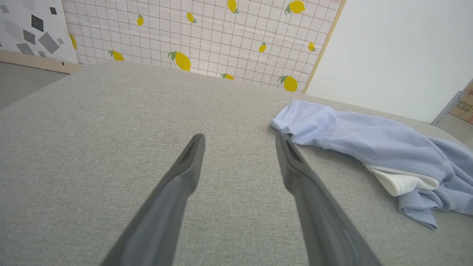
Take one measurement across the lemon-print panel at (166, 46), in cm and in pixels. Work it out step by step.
Actual size ≈ 124.4 cm
Endpoints: (77, 46), (322, 46)
Apparent size = 322 - 77 = 245 px
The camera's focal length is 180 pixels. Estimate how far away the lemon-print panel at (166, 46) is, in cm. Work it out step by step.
Distance from the camera = focal length × actual size / apparent size = 180 × 124.4 / 245 = 91.4 cm
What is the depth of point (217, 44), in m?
0.88
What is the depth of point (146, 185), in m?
0.19
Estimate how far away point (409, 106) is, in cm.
124.0
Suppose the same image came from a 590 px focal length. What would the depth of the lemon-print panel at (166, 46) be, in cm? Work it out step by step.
Distance from the camera = focal length × actual size / apparent size = 590 × 124.4 / 245 = 299.6 cm
